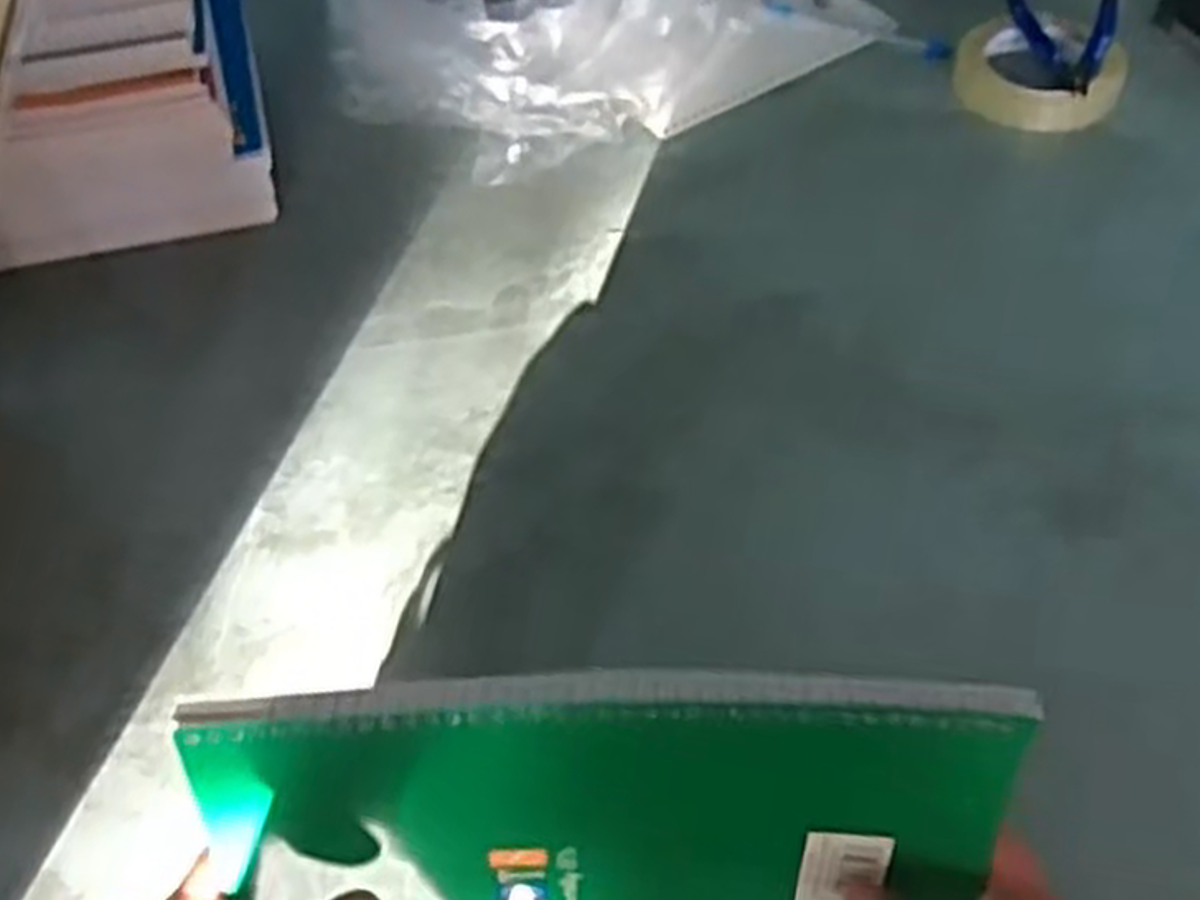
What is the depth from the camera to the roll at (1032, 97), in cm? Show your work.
Edges: (951, 70), (1126, 84)
Real span parallel to the image plane: about 11.6 cm
Span in the image = sqrt((1126 - 951)^2 + (84 - 70)^2) = 176 px
Focal length: about 1300 px
Depth = focal length * real span / span in the image = 1300 * 11.6 / 176 = 85.7 cm
